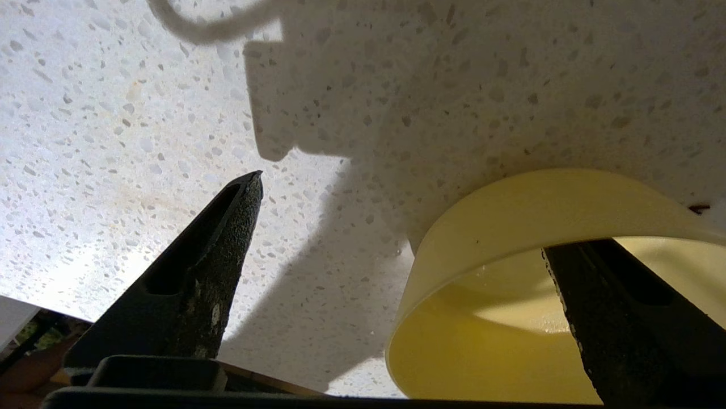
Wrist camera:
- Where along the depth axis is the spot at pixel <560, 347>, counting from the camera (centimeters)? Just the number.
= 16.7
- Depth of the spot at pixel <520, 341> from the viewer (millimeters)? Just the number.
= 169
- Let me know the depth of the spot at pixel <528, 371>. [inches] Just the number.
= 6.4
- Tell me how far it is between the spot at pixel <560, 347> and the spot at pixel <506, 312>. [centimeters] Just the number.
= 2.9
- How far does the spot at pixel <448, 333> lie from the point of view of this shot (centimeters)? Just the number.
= 15.6
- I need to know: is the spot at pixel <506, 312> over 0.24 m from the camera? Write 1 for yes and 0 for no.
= 0
